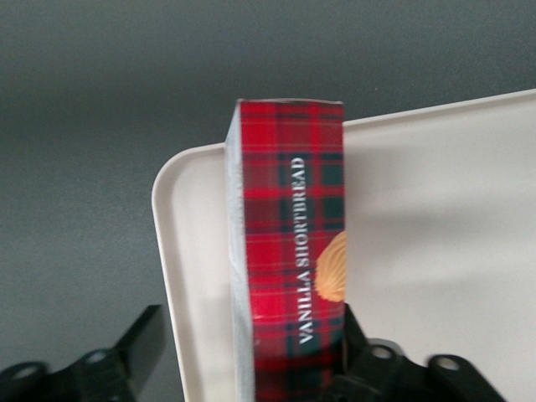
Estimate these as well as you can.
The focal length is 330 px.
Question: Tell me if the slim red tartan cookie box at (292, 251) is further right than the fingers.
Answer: yes

